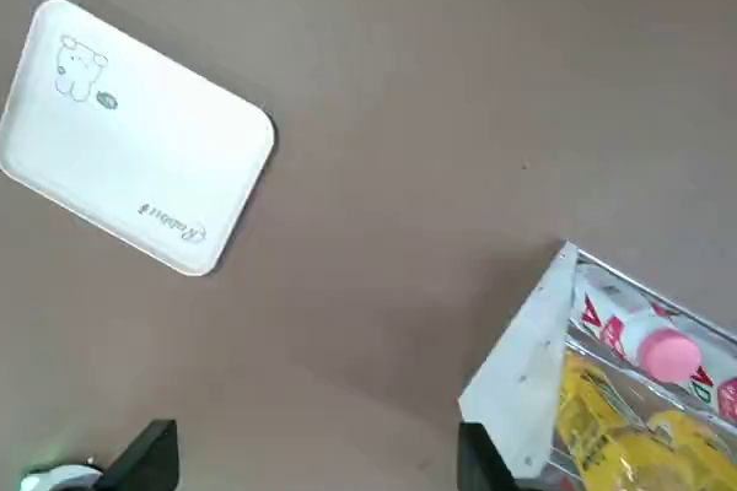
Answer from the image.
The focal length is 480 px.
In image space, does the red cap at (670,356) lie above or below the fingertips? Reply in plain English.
The red cap at (670,356) appears above the fingertips in the photo.
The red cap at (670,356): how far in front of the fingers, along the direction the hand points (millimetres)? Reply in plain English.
Counting only the direction the gripper points, the red cap at (670,356) is ahead of the jaw tips by 209 mm.
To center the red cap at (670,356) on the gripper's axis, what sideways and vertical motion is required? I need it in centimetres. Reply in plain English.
To center the red cap at (670,356) on the tool axis, the gripper moves 25.4 cm right and 3.9 cm down.
